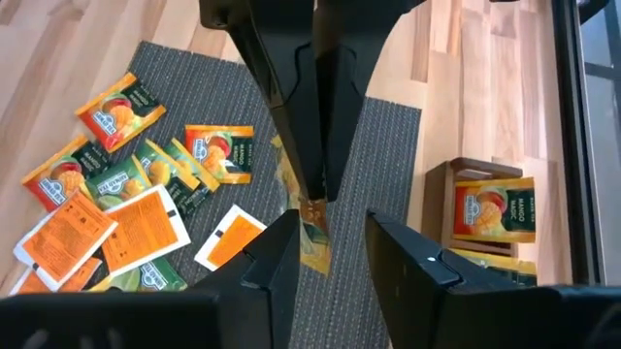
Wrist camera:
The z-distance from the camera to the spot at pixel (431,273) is 0.065 m.
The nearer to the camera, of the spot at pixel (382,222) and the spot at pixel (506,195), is the spot at pixel (382,222).
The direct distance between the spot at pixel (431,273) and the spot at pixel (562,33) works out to 0.557 m.
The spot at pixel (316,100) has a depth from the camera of 0.103 m.
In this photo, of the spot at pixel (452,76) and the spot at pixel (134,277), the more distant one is the spot at pixel (452,76).
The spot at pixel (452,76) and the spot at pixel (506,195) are 0.178 m apart.
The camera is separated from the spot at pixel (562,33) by 0.448 m.
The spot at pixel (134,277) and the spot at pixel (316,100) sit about 0.295 m from each other.
